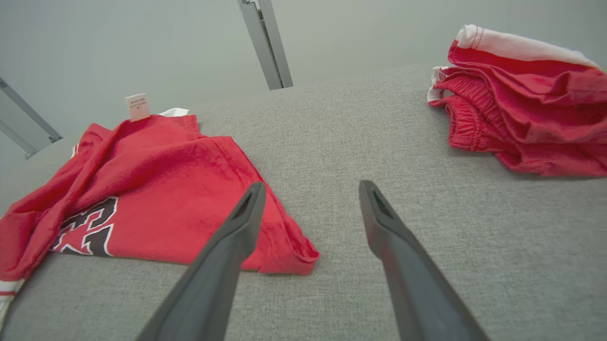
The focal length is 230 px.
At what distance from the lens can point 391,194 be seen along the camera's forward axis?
0.18 metres

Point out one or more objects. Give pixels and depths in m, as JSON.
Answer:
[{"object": "garment", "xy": [161, 189], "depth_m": 0.233}]

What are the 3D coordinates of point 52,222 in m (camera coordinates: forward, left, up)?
(0.232, 0.260, -0.054)

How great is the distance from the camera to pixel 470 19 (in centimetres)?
53.3

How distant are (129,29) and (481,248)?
89.4cm

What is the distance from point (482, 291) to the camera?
128mm

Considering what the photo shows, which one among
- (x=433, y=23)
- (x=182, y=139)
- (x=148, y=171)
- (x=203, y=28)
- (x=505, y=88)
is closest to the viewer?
(x=505, y=88)

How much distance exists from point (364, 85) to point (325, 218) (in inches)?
9.12

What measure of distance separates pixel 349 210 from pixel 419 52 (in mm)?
600

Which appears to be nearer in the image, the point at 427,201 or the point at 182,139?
the point at 427,201

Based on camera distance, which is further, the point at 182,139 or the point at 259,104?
the point at 259,104

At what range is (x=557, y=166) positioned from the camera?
15.3 centimetres

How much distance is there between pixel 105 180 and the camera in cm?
24.5

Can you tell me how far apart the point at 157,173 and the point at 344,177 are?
188 millimetres

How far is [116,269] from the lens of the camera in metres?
0.19

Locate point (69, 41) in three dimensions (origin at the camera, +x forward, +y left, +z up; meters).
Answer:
(0.675, 0.715, 0.397)

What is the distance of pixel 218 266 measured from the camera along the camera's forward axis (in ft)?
0.22

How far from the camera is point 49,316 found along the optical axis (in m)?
0.18
